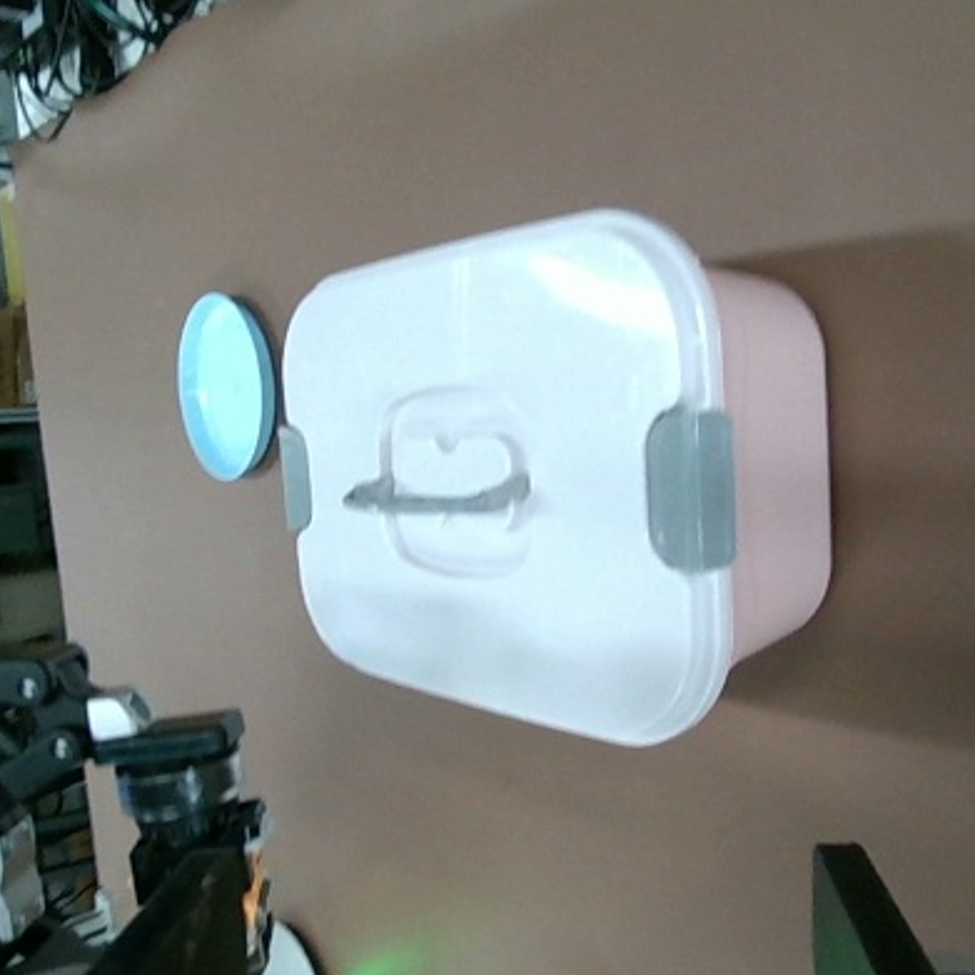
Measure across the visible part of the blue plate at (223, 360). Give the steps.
Actual size ≈ 18.5 cm
Opposite edges: (226, 297), (226, 480)
Apparent size = 480 - 297 = 183 px
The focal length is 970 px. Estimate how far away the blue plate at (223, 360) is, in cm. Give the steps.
Distance from the camera = focal length * actual size / apparent size = 970 * 18.5 / 183 = 98.1 cm
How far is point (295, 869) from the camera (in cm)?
103.4
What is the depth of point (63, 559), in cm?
146.3
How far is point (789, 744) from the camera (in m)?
0.560
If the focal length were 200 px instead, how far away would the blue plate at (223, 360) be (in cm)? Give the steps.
Distance from the camera = focal length * actual size / apparent size = 200 * 18.5 / 183 = 20.2 cm
